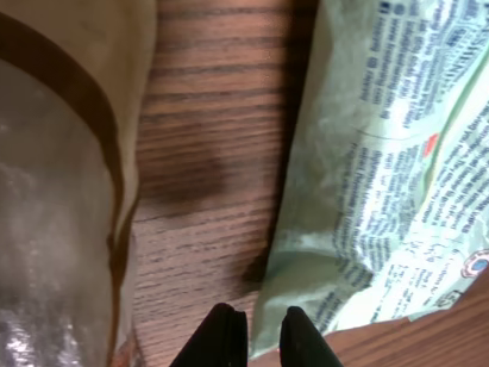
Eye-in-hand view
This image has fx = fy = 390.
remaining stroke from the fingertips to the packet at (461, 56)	0.7 cm.
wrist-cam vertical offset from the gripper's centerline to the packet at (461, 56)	6.2 cm up.
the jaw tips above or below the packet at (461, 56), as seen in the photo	Below.
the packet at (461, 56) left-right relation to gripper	Right.
